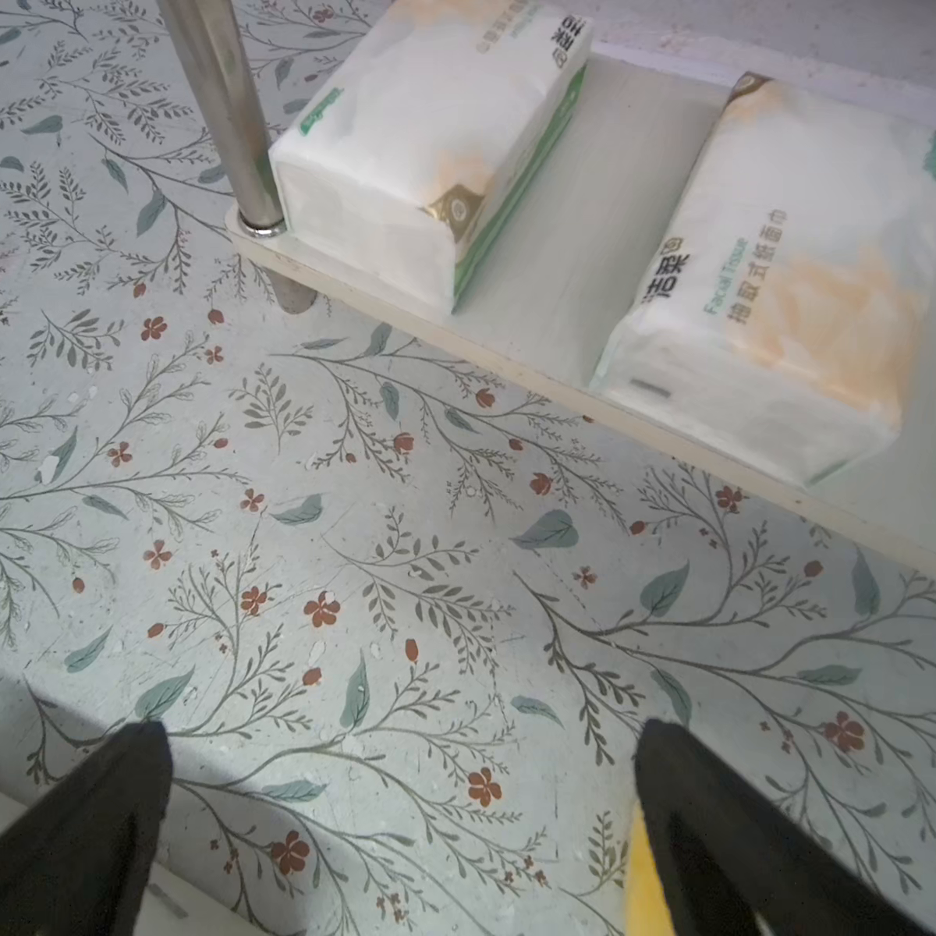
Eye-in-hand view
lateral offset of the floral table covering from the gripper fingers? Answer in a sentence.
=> With respect to the gripper tips, the lateral displacement of the floral table covering is 6.6 inches to the left.
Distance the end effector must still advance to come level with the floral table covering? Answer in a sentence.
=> To be level with the floral table covering, the gripper must still advance 7.5 inches.
